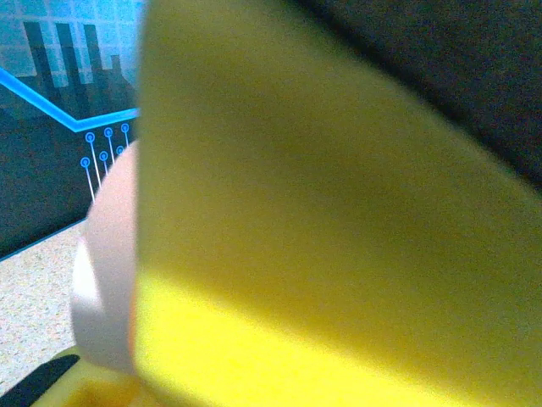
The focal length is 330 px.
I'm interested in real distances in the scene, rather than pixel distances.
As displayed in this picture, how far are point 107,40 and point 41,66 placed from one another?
12.1cm

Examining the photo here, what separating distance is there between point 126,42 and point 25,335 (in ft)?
1.55

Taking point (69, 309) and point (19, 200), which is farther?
point (19, 200)

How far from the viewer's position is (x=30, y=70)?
449mm

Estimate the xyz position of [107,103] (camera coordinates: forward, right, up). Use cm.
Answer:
(56.8, -28.3, 17.3)

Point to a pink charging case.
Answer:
[106, 280]

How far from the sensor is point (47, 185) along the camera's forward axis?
510 millimetres

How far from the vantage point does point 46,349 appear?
33.8 centimetres

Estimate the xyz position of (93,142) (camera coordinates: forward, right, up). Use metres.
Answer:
(0.563, -0.305, 0.105)

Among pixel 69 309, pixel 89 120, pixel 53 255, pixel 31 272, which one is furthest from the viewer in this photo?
pixel 89 120

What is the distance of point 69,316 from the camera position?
37.8cm

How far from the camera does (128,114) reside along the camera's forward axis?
2.004 ft

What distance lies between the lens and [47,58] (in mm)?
463

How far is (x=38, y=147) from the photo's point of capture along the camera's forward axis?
1.589ft

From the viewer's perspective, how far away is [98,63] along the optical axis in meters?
0.53

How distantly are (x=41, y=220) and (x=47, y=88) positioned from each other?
0.666 feet

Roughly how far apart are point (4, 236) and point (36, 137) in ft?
0.50

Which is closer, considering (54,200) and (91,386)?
(91,386)
